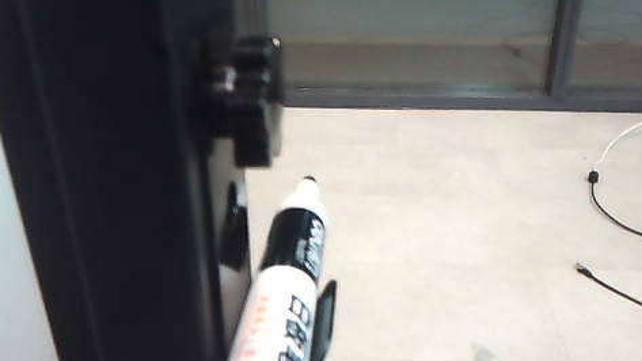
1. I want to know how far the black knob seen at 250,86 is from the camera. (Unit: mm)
97
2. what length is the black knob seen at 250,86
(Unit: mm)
21
